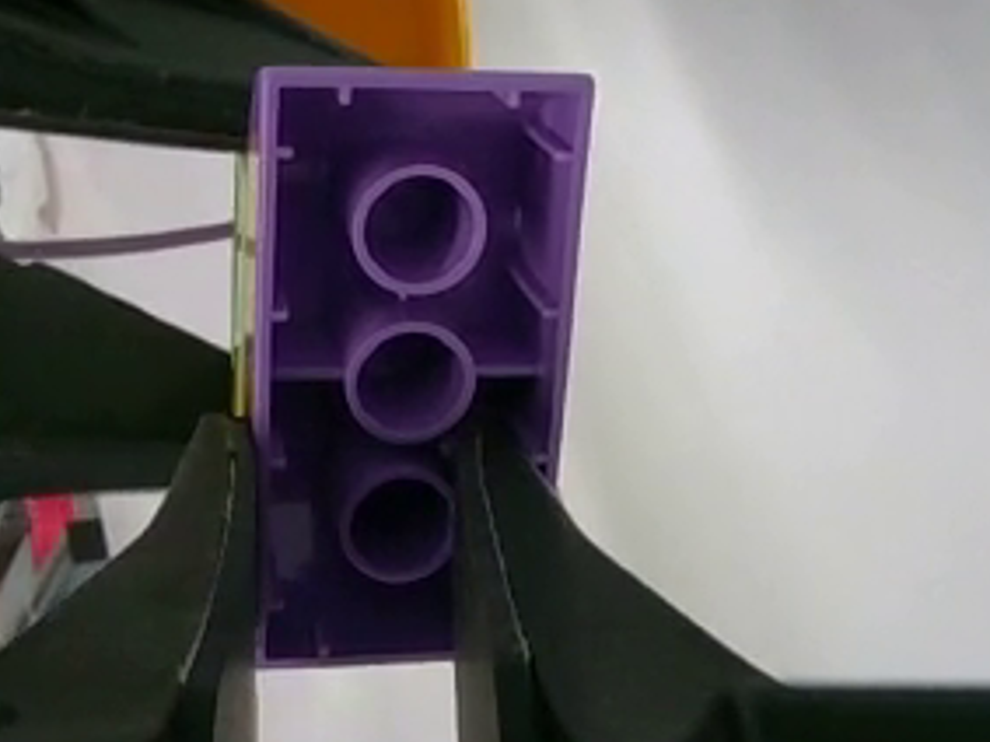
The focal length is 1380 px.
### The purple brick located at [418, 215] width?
3.2 centimeters

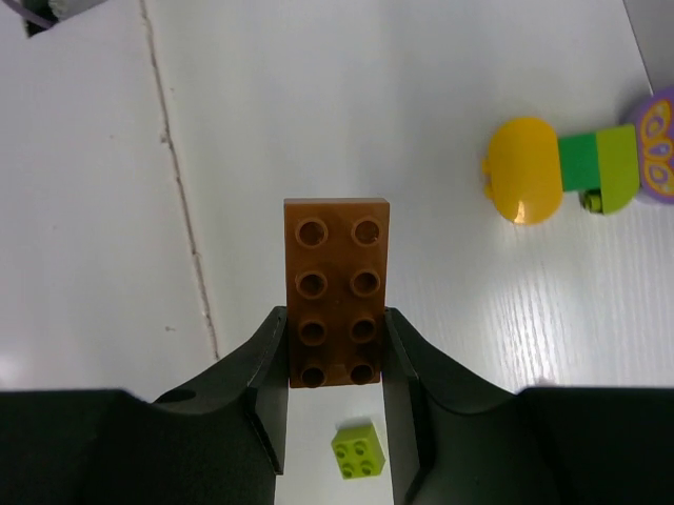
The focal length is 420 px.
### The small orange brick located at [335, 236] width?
3.0 centimeters

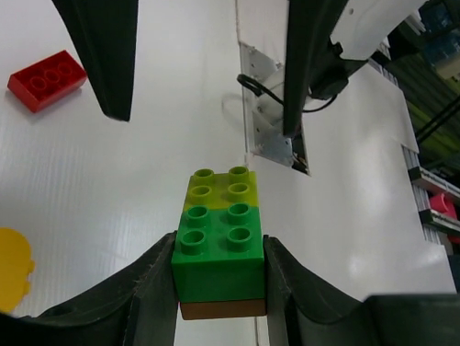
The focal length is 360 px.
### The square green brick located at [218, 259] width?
3.1 centimeters

